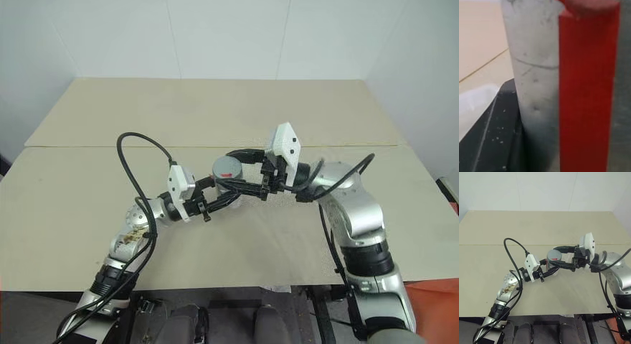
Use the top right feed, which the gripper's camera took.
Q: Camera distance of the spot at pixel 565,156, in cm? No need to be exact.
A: The distance between the lens and the spot at pixel 565,156 is 6 cm.
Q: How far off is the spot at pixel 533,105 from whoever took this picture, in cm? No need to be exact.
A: The spot at pixel 533,105 has a depth from the camera of 6 cm.
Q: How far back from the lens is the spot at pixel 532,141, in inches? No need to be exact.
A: Looking through the camera, the spot at pixel 532,141 is about 3 in away.
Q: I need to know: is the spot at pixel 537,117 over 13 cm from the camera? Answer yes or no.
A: No
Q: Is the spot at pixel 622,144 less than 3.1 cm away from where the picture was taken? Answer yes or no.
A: No
